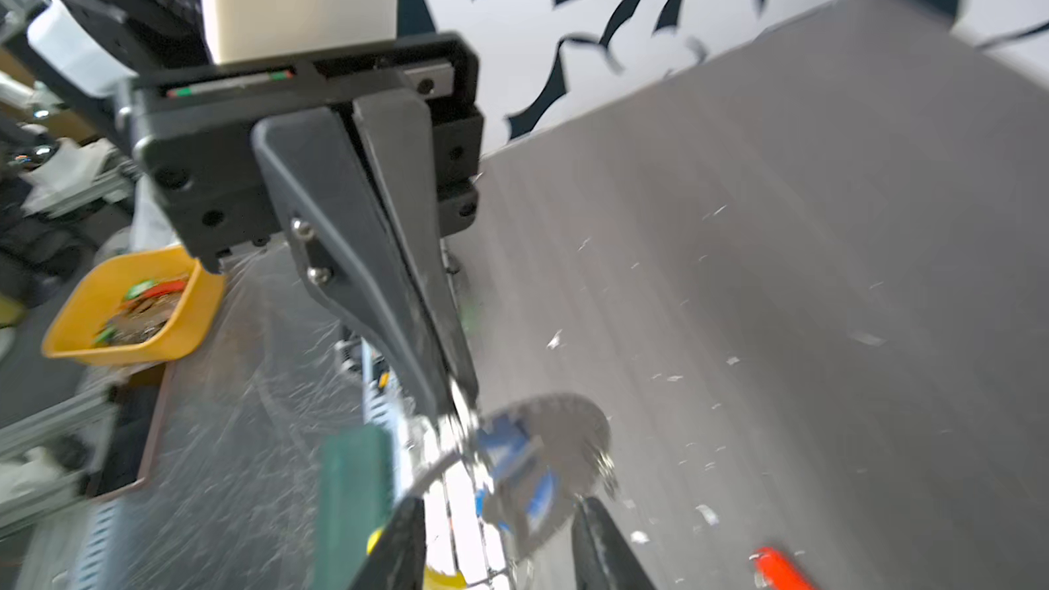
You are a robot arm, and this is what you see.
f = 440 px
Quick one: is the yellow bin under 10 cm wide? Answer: no
